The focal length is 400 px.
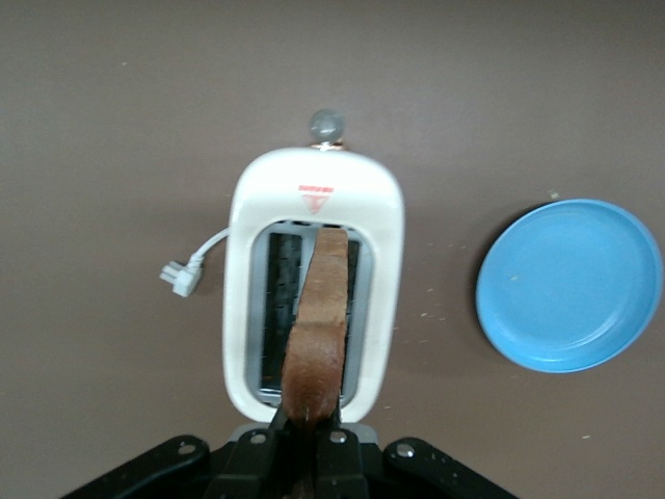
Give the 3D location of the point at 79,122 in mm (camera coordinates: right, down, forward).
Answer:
(-273, -140, 424)

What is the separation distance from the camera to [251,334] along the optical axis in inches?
11.99

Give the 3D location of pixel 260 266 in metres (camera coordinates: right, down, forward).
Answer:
(-0.055, 0.009, 0.295)

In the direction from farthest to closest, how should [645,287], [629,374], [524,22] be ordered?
[629,374] > [645,287] > [524,22]

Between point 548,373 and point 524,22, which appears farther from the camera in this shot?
point 548,373

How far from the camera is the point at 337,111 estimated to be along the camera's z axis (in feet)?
1.383

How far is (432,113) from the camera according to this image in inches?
16.60

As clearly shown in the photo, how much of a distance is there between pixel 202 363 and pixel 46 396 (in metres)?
0.203

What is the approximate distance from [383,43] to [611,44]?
0.760ft

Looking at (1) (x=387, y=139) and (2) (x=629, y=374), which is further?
(2) (x=629, y=374)

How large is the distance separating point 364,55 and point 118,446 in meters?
0.552

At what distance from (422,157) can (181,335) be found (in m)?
0.344

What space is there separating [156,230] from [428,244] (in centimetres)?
30.5

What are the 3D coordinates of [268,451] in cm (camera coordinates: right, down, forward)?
(-1.9, 5.4, 11.0)

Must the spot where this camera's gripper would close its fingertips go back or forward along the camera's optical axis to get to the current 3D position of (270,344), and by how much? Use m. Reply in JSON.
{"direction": "forward", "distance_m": 0.148}

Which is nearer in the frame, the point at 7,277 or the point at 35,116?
the point at 35,116

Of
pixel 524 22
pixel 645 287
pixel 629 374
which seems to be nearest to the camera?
pixel 524 22

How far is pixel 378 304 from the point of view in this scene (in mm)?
299

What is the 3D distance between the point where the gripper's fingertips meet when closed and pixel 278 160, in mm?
173

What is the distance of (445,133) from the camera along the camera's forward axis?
42.6cm

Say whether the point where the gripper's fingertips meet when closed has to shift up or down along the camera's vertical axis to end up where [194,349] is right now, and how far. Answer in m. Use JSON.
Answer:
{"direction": "down", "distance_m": 0.052}

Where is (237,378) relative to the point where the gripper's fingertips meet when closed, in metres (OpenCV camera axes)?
(-0.066, 0.034, 0.147)

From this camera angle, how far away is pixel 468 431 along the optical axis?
504mm

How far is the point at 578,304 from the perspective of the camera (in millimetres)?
458

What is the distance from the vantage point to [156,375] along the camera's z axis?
0.488 metres

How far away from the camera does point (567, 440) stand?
1.660 feet

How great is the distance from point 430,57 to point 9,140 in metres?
0.454
